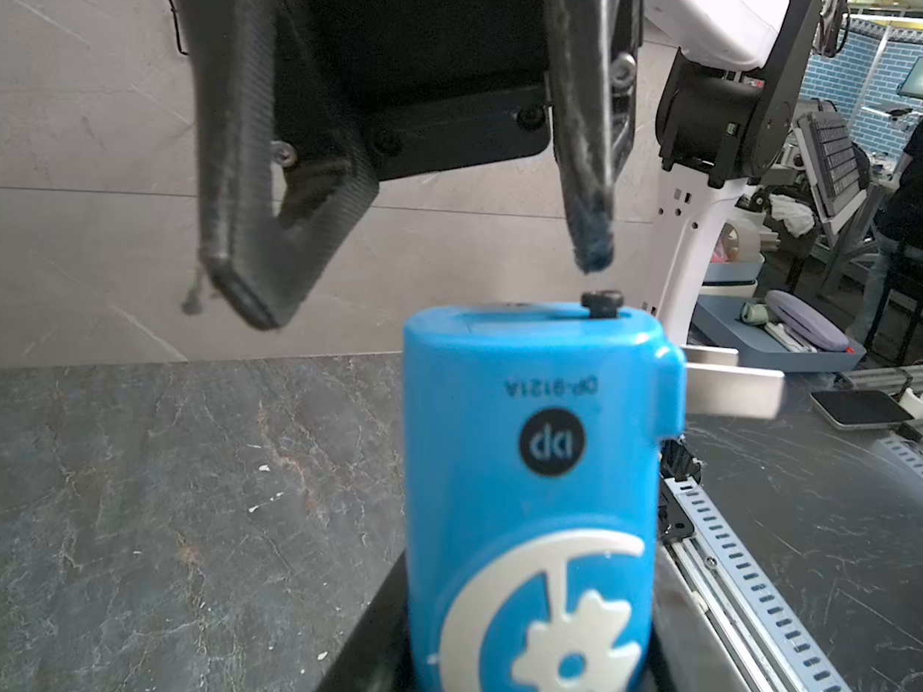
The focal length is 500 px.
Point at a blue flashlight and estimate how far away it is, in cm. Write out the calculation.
Pixel: (528, 483)
Edges: (406, 530), (655, 530)
Span in pixels = 655 − 406 = 249 px
Physical span ≈ 3.3 cm
Distance = focal length × physical span / span in pixels = 500 × 3.3 / 249 = 6.6 cm
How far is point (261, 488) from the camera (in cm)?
48.6
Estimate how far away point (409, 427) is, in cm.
6.6
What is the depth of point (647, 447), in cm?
6.6
